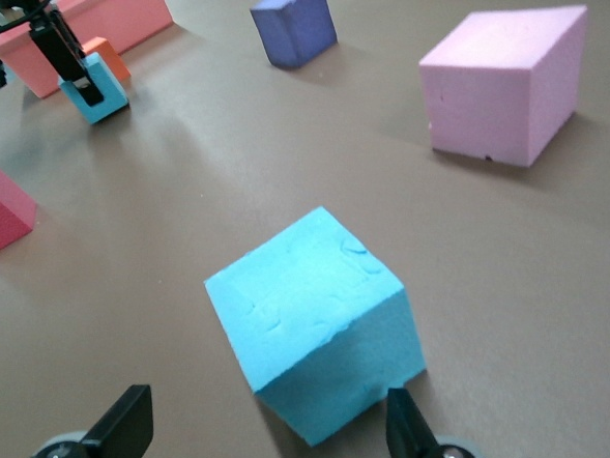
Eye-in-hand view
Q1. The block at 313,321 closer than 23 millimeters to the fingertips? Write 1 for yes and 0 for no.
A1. 0

